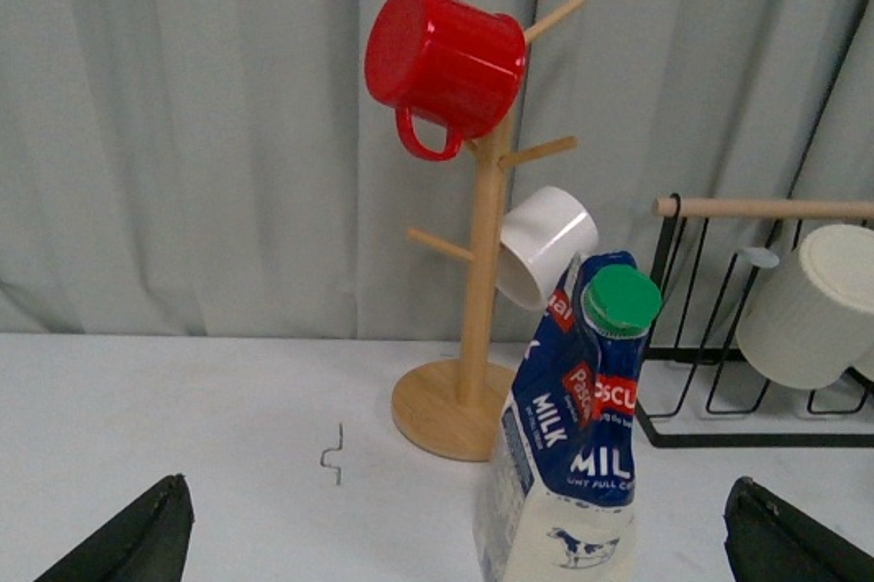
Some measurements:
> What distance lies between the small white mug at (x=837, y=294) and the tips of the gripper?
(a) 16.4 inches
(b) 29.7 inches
a
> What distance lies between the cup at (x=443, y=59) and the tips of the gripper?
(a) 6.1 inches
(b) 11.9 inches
b
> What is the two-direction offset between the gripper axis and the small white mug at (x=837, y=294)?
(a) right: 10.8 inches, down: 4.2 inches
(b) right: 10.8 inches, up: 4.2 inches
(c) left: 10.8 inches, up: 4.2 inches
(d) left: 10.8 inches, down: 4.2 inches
a
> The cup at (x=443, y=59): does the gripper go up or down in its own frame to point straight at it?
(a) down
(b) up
b
